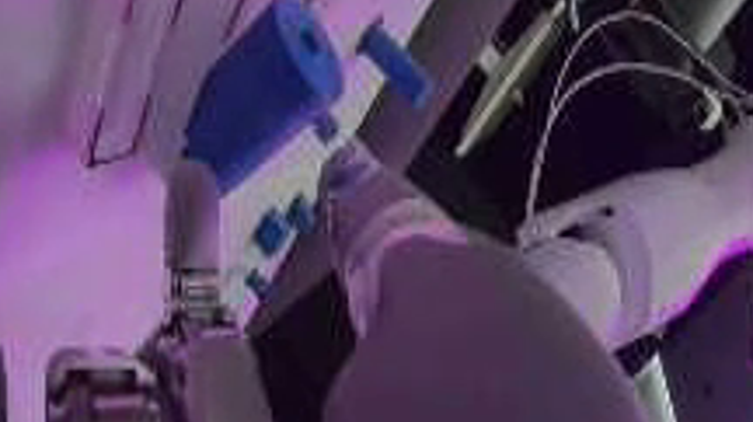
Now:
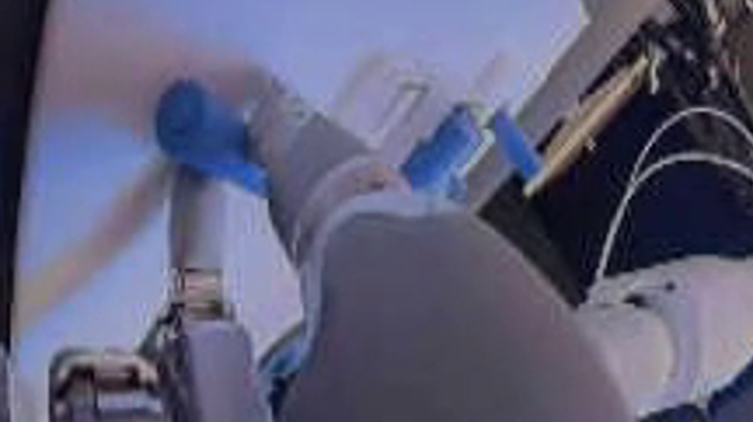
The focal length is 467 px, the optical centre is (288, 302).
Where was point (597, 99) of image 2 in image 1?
[519, 48]
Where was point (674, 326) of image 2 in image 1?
[618, 253]
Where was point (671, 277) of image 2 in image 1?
[608, 201]
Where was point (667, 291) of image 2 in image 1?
[606, 216]
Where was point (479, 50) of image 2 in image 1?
out of view
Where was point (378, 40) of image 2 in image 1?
out of view
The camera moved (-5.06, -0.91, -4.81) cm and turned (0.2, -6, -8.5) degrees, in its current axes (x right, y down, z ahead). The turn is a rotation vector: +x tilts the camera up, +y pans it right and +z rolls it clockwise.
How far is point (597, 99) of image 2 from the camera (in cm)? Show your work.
In image 1: (519, 48)
Lens distortion: too large to triangulate
Estimated depth ≈ 143.1 cm
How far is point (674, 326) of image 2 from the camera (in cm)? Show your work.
In image 1: (618, 253)
Lens distortion: too large to triangulate
Estimated depth ≈ 33.1 cm
